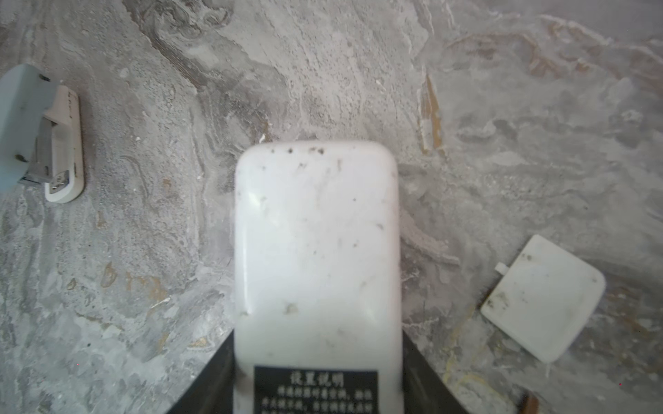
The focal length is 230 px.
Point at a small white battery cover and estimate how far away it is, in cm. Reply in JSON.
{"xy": [543, 299], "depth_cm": 11.1}
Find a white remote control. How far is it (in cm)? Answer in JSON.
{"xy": [315, 233], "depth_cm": 7.1}
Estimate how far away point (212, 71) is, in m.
0.19
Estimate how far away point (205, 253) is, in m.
0.16
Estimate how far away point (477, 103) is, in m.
0.14
